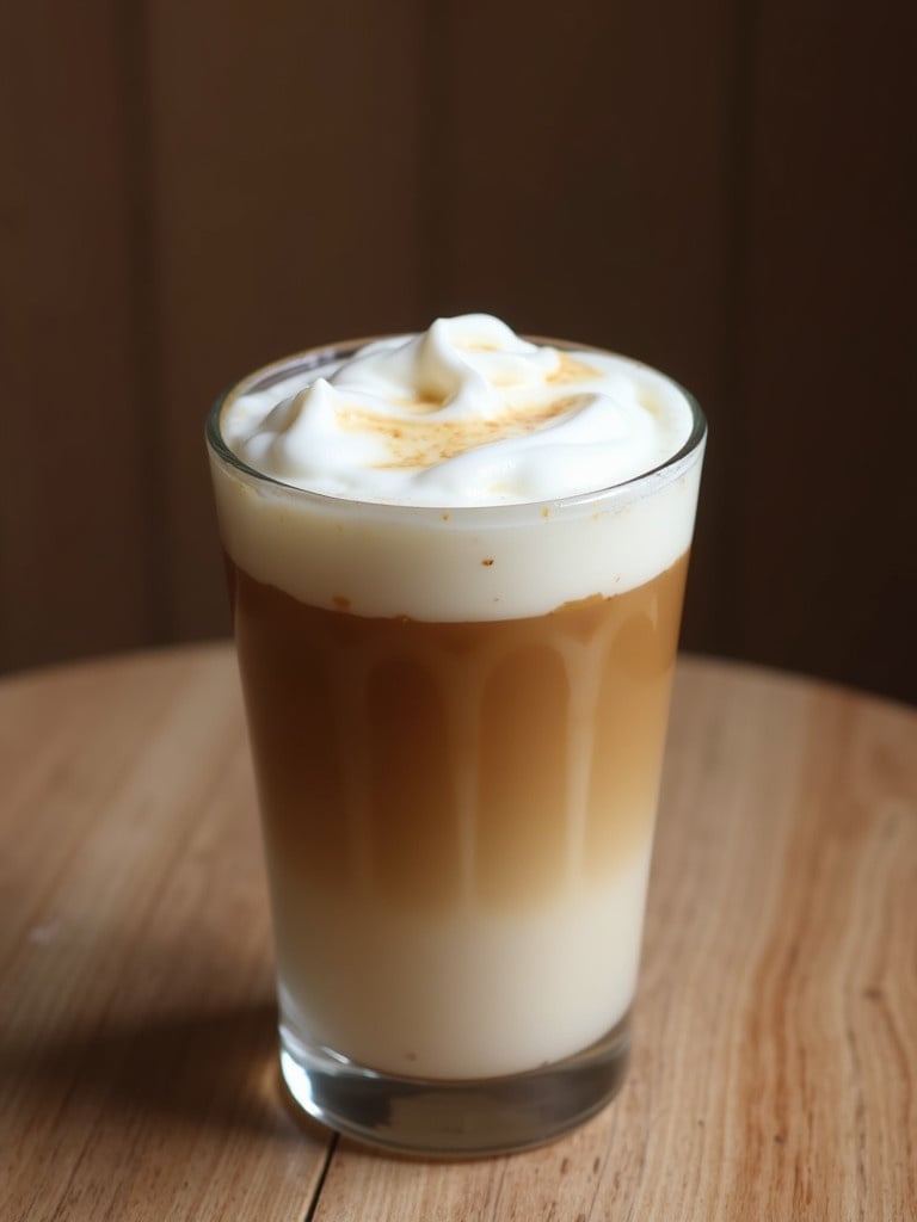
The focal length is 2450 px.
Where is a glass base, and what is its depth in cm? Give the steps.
Position in the image: (454, 1099)
Opposite edges: (297, 1102), (617, 1088)
Size in pixels = √((617 − 297)² + (1102 − 1088)²) = 320 px
Actual size ≈ 5.8 cm
Depth = focal length × actual size ÷ size in pixels = 2450 × 5.8 ÷ 320 = 44.4 cm
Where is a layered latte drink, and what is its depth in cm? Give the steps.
Position in the image: (454, 707)
Opposite edges: (448, 1147), (460, 321)
Size in pixels = √((460 − 448)² + (1147 − 321)²) = 826 px
Actual size ≈ 14.2 cm
Depth = focal length × actual size ÷ size in pixels = 2450 × 14.2 ÷ 826 = 42.1 cm
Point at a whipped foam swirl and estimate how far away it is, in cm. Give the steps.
Position in the image: (460, 420)
Opposite edges: (225, 427), (691, 417)
Size in pixels = √((691 − 225)² + (427 − 417)²) = 466 px
Actual size ≈ 8.0 cm
Depth = focal length × actual size ÷ size in pixels = 2450 × 8.0 ÷ 466 = 42.1 cm
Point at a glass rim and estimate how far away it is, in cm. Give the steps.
Position in the image: (455, 511)
Opposite edges: (205, 426), (697, 456)
Size in pixels = √((697 − 205)² + (456 − 426)²) = 493 px
Actual size ≈ 8.3 cm
Depth = focal length × actual size ÷ size in pixels = 2450 × 8.3 ÷ 493 = 41.2 cm
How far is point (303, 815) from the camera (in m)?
0.43
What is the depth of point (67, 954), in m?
0.50
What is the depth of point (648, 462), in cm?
41.3
